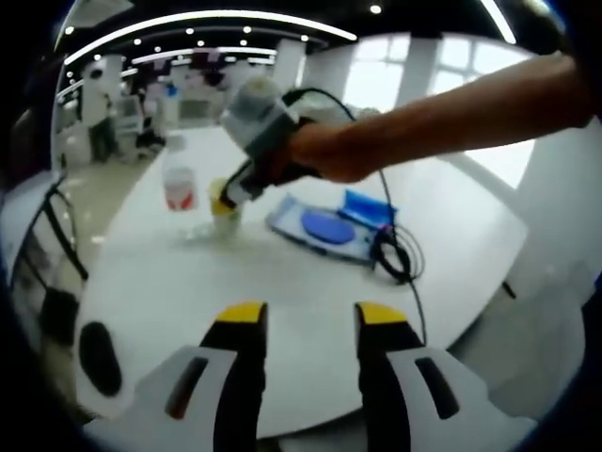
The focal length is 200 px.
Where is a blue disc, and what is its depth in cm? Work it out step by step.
Location: (324, 226)
Edge pixels: (301, 221), (355, 234)
Apparent span = sqrt((355 - 301)**2 + (234 - 221)**2) = 56 px
True span ~ 10.8 cm
Distance from the camera = focal length * true span / apparent span = 200 * 10.8 / 56 = 38.6 cm
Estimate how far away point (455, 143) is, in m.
0.14
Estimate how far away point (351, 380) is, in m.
0.17
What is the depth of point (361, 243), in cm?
36.9
